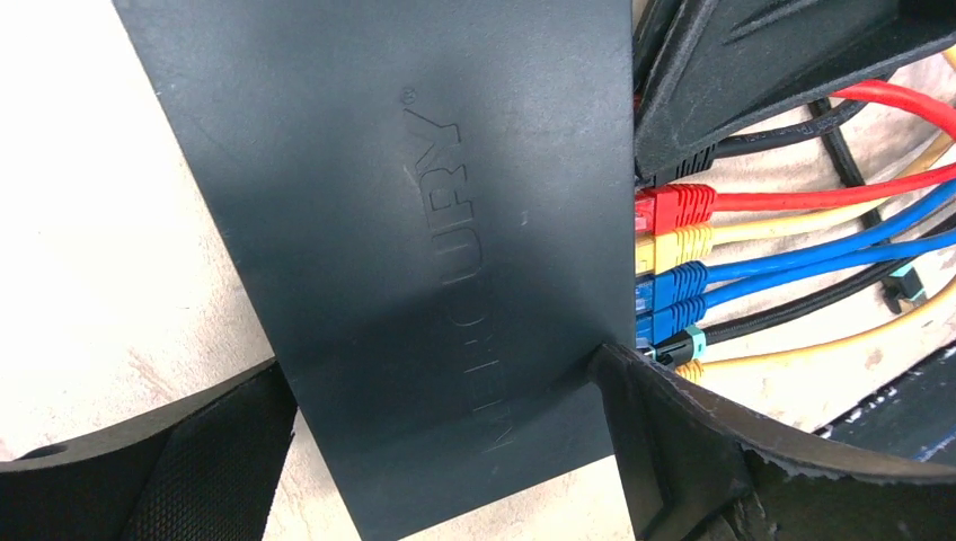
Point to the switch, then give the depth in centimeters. (428, 225), 11.3 centimeters
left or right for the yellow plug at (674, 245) right
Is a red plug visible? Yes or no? Yes
